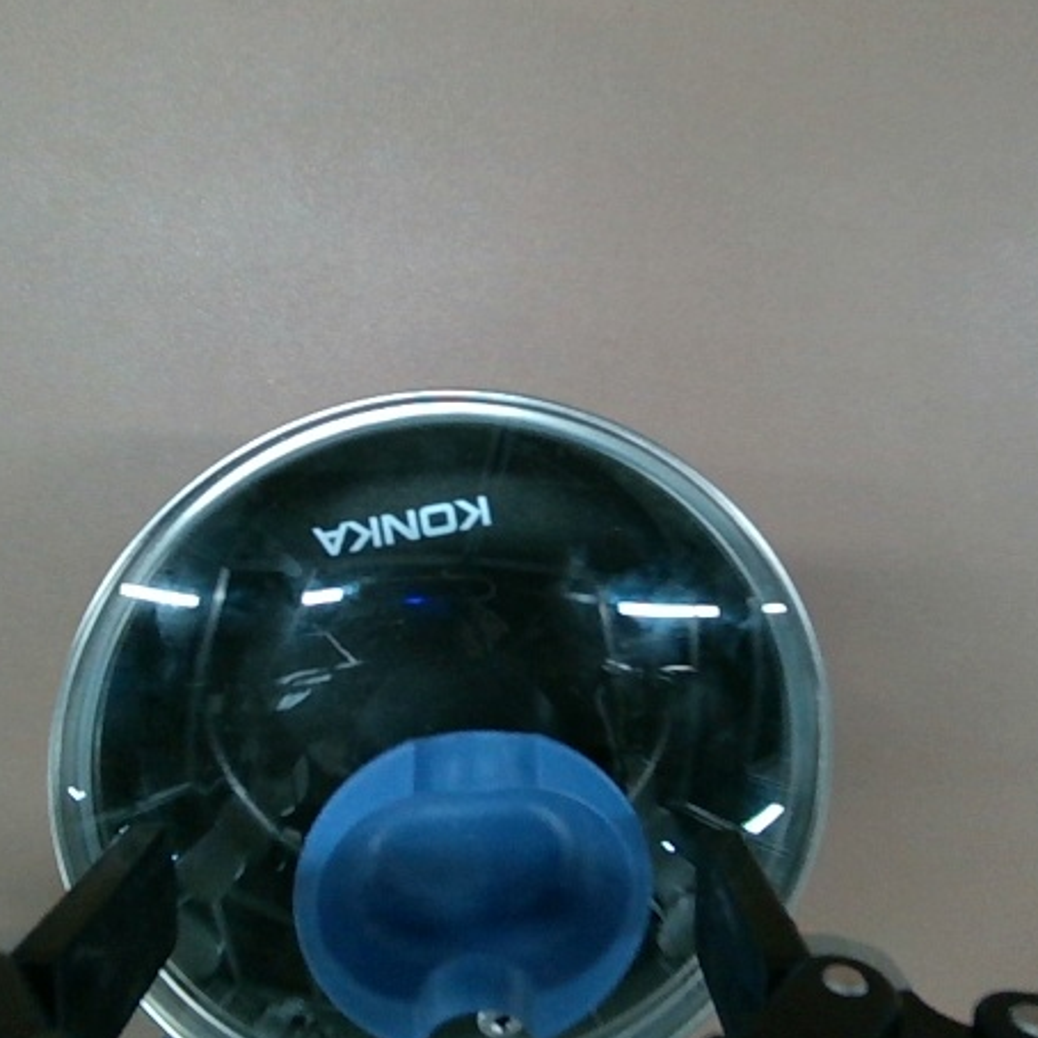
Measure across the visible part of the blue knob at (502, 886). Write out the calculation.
True size ≈ 6.4 cm
Edge pixels: (292, 901), (653, 876)
Size in pixels = √((653 - 292)² + (901 - 876)²) = 362 px
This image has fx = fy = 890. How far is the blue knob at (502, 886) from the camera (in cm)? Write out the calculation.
Depth = focal length × true size / size in pixels = 890 × 6.4 / 362 = 15.7 cm
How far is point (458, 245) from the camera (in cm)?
26.7
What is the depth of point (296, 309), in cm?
26.5
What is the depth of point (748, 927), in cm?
11.8
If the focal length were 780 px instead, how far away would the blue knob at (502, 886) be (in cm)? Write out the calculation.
Depth = focal length × true size / size in pixels = 780 × 6.4 / 362 = 13.8 cm
